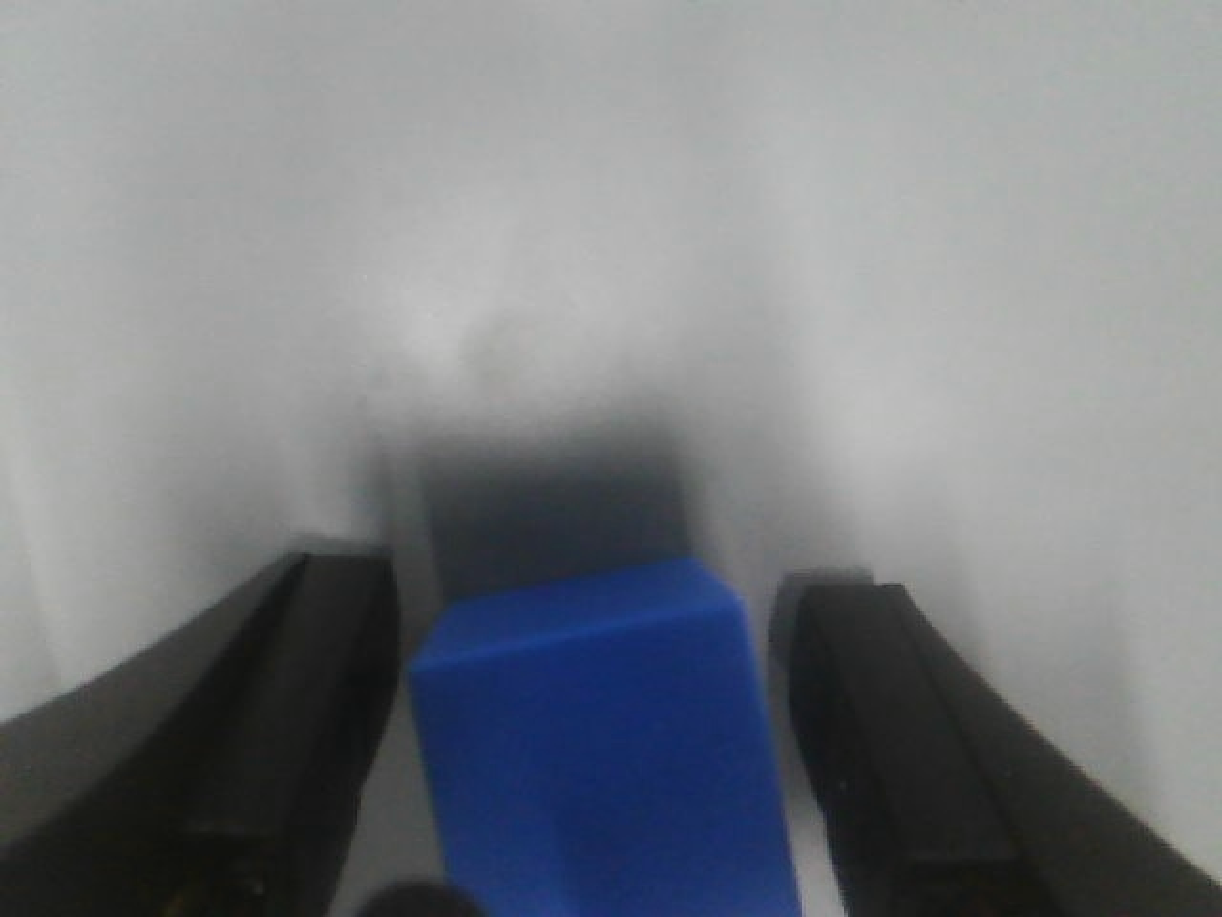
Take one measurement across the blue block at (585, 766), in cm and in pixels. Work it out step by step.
Actual span: about 3.6 cm
Edge pixels: (433, 795), (769, 731)
Span in the image = sqrt((769 - 433)^2 + (795 - 731)^2) = 342 px
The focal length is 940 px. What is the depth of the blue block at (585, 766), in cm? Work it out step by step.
Distance = focal length * actual span / span in the image = 940 * 3.6 / 342 = 9.9 cm
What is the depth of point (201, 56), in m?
0.13
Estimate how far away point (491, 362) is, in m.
0.14
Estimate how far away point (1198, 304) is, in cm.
14.2
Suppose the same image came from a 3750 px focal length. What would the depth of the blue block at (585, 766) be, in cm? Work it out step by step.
Distance = focal length * actual span / span in the image = 3750 * 3.6 / 342 = 39.5 cm
